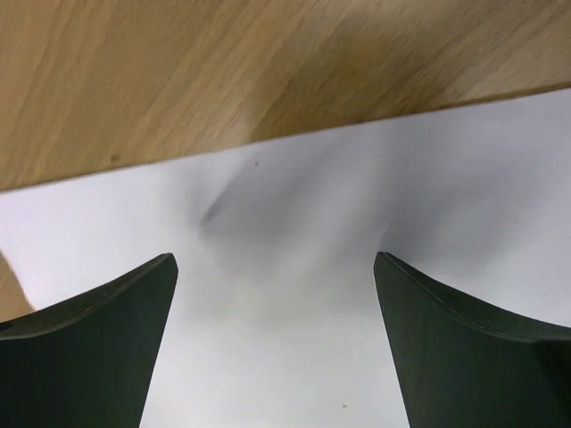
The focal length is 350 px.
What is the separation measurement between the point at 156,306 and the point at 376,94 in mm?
110

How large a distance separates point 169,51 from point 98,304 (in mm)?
96

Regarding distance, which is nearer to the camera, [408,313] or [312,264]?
[408,313]

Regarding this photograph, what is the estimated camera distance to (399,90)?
0.401 feet

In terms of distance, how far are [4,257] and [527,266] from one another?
269mm

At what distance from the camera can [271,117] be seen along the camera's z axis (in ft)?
0.445

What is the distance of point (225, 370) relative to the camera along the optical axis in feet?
0.669

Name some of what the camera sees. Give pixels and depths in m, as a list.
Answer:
- white sheet (375, 187): 0.139 m
- wooden table (179, 72): 0.135 m

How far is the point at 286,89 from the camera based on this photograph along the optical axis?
0.427ft

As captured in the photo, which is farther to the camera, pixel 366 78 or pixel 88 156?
pixel 88 156

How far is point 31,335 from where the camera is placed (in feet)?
0.221

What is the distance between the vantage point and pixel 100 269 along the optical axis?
189mm

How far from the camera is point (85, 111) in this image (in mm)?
151

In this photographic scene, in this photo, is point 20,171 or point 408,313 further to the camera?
point 20,171

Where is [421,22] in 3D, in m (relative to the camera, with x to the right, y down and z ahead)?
(0.043, -0.063, 0.112)

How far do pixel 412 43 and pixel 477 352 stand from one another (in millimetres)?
96

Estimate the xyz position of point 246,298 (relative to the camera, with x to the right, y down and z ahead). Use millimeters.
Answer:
(-21, 42, 177)

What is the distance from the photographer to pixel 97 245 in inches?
7.14
